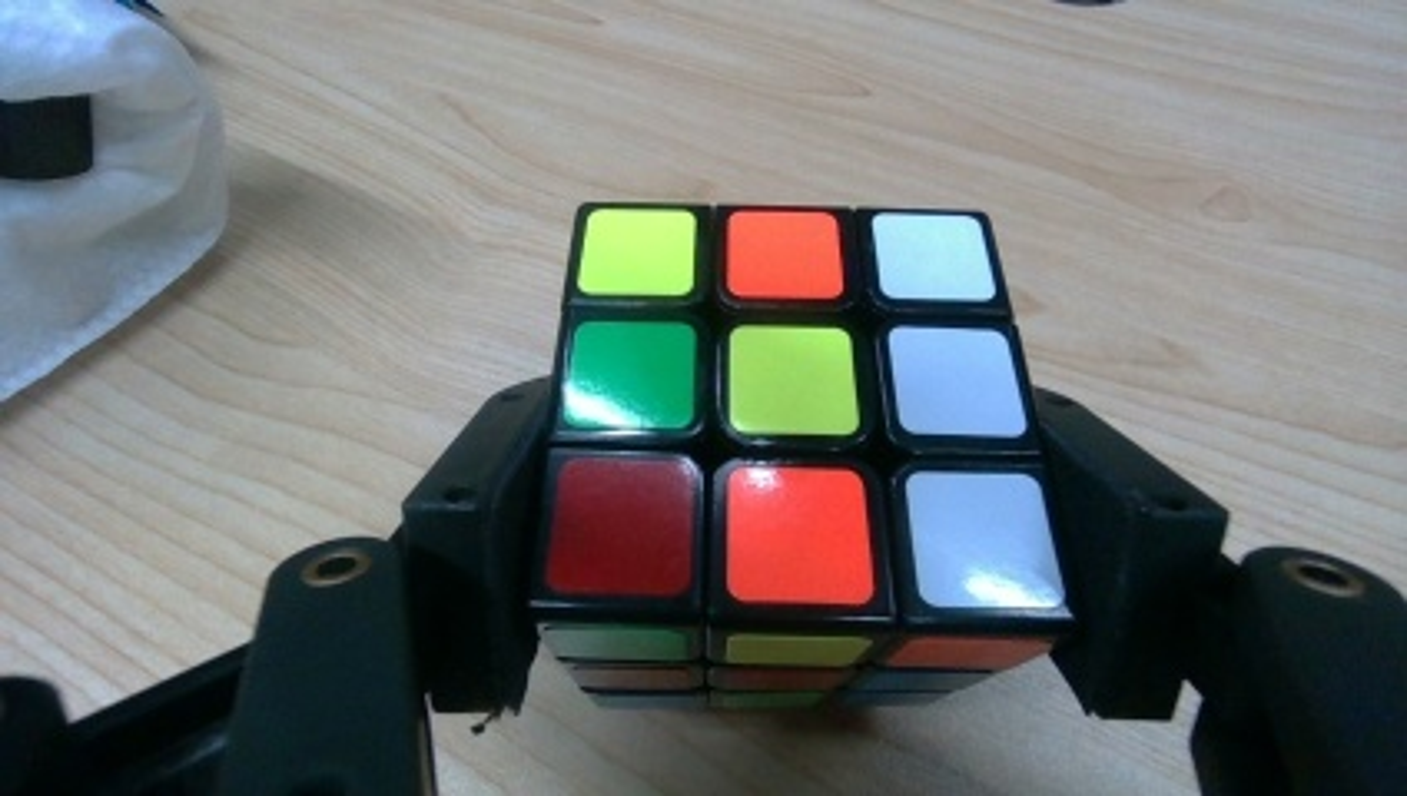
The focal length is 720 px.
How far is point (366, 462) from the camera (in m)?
0.16
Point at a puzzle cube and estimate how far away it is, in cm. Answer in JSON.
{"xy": [794, 399], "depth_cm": 7.2}
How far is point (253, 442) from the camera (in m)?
0.16
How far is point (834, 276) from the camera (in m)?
0.08
